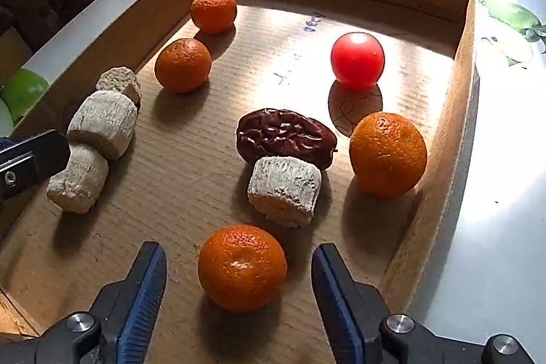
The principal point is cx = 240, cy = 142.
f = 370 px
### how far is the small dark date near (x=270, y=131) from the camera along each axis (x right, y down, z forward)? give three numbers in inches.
0.6, -0.4, 6.2

